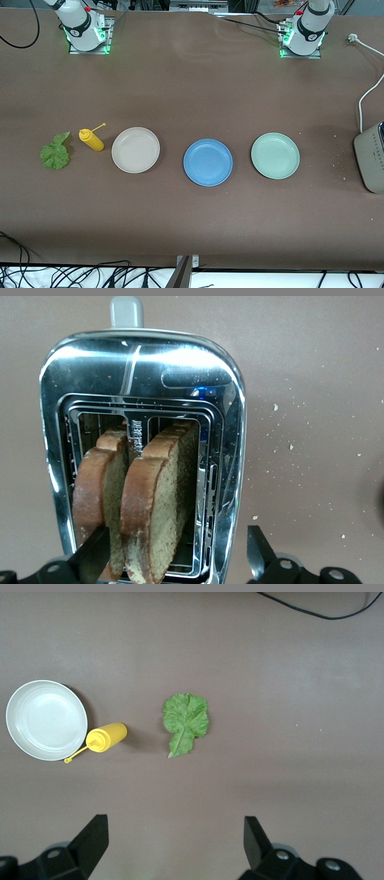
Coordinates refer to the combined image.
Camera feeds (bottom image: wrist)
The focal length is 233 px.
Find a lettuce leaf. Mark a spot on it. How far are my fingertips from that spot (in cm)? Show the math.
Where the fingertips would meet: pixel (178, 821), depth ≈ 16.4 cm
Lettuce leaf: pixel (185, 721), depth ≈ 56.8 cm
Ahead = object depth − fingertip depth = 56.8 − 16.4 = 40.4 cm
Right of the fingertips ≈ -0.8 cm
Down from the fingertips ≈ -9.8 cm
Distance = √(ahead² + right² + down²) = √(40.4² + (-0.8)² + (-9.8)²) = 41.6 cm
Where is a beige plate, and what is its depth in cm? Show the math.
Pixel: (47, 720)
Edge pixels: (5, 720), (87, 720)
Apparent span = 87 − 5 = 82 px
Physical span ≈ 19.7 cm
Depth = focal length × physical span / apparent span = 233 × 19.7 / 82 = 56.0 cm
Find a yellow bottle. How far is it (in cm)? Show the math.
Pixel: (105, 738)
Edge pixels: (91, 730), (98, 752)
Apparent span = √((98 − 91)² + (752 − 730)²) = 23 px
Physical span ≈ 4.4 cm
Depth = focal length × physical span / apparent span = 233 × 4.4 / 23 = 44.6 cm
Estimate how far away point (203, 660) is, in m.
0.566
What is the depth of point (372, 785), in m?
0.622
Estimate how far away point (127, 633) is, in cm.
55.4
